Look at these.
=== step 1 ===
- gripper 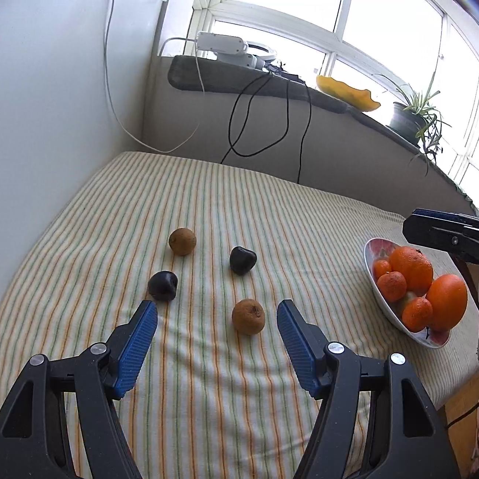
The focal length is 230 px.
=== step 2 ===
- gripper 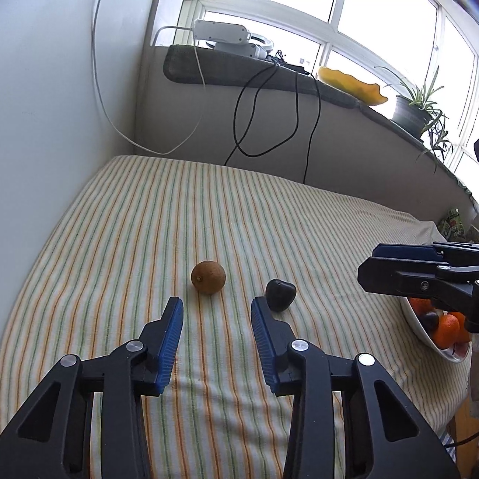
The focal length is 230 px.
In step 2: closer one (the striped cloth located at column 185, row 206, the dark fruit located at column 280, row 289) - the dark fruit
